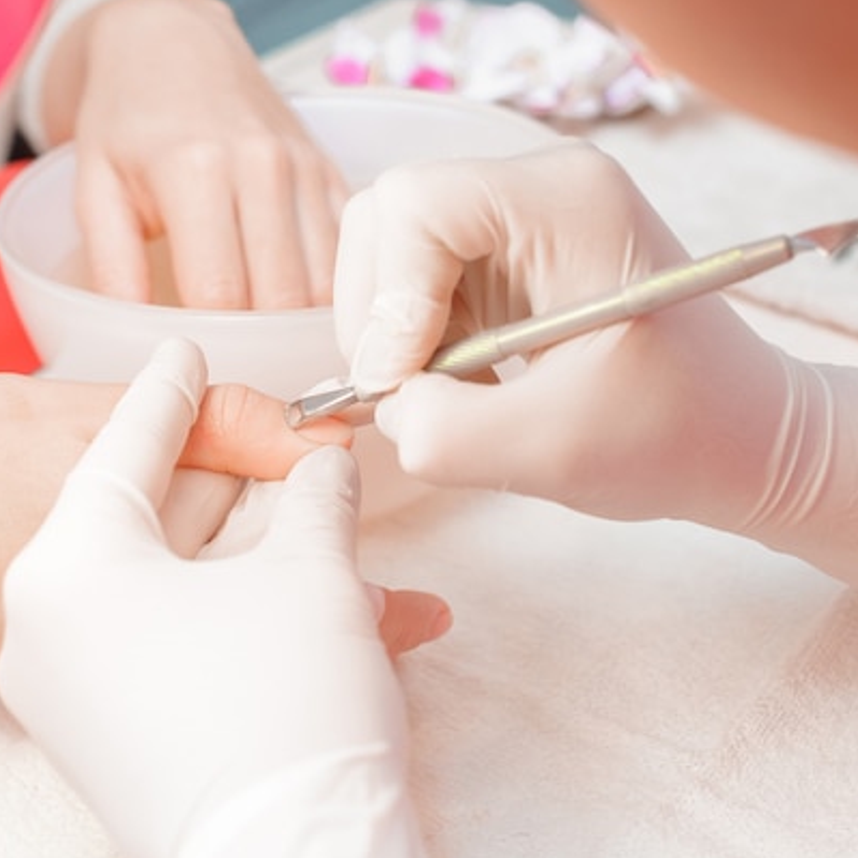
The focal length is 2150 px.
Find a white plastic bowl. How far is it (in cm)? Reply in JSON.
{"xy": [233, 334], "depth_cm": 49.2}
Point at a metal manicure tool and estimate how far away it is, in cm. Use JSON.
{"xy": [607, 310], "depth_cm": 43.1}
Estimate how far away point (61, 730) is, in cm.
41.9
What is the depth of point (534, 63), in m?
0.731
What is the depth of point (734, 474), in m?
0.469
